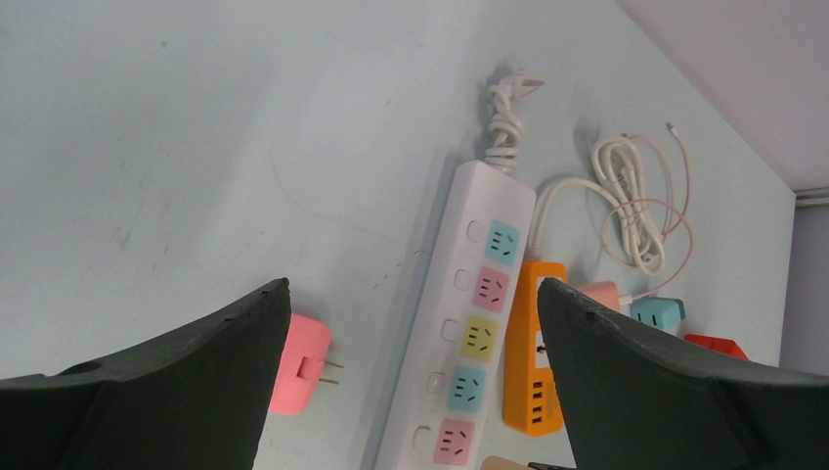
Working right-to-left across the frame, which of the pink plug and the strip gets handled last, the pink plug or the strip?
the pink plug
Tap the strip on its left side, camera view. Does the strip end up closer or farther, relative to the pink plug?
farther
